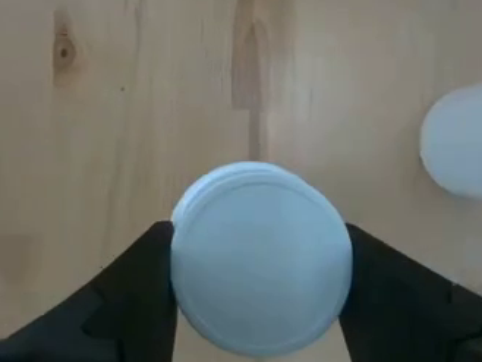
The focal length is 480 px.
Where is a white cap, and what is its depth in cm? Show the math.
Position in the image: (186, 261)
Opposite edges: (261, 163), (261, 356)
Size in the image = 356 − 163 = 193 px
Actual size ≈ 3.8 cm
Depth = focal length × actual size ÷ size in the image = 480 × 3.8 ÷ 193 = 9.5 cm
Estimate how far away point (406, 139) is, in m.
0.177
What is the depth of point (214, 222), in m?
0.092
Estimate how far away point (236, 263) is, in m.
0.092
